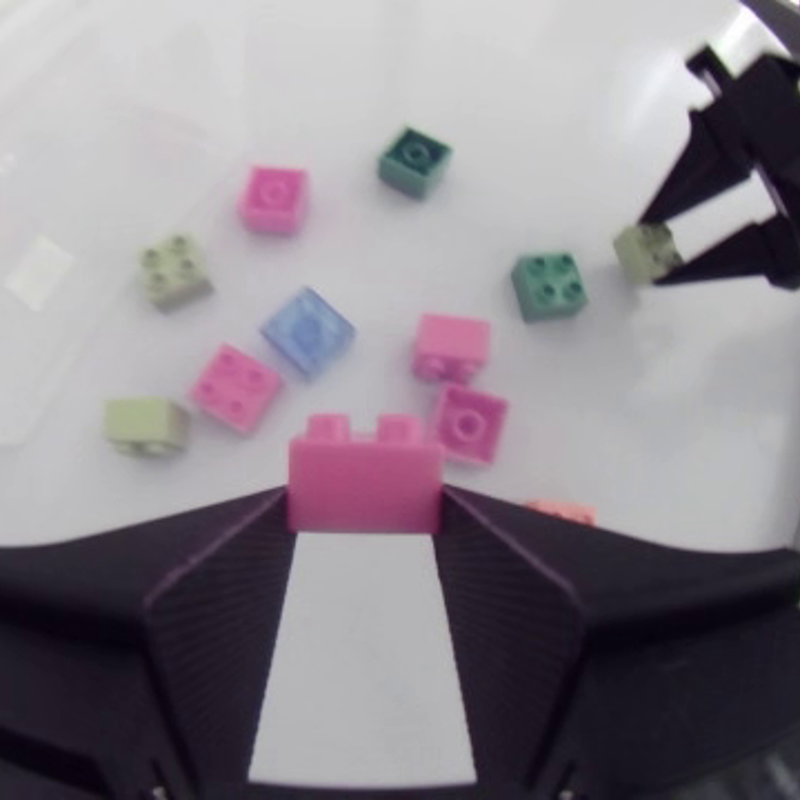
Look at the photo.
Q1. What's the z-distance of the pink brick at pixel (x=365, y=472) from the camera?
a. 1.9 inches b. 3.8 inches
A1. b. 3.8 inches

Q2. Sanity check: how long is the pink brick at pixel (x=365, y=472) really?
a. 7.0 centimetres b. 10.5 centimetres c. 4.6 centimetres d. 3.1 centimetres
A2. d. 3.1 centimetres

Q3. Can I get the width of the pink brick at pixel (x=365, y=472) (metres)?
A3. 0.020 metres

